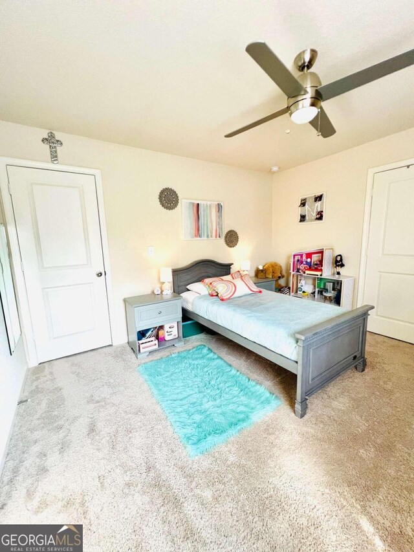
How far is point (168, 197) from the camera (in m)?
3.199
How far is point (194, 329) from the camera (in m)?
3.264
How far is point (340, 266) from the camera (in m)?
3.441
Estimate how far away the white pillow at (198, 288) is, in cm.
322.3
